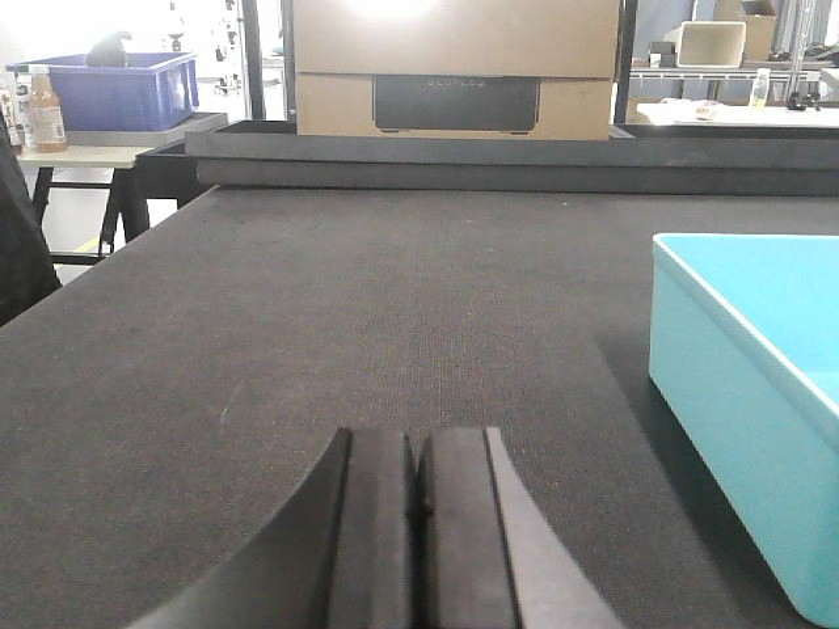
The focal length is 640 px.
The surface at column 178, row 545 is 0 cm above the table.
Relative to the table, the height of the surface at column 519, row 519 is 17 cm.
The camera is 23 cm above the table.
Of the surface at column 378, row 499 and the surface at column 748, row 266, the surface at column 378, row 499 is higher.
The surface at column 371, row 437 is 17 cm above the table.
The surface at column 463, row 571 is 17 cm above the table.
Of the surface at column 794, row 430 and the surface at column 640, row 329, the surface at column 794, row 430 is higher.
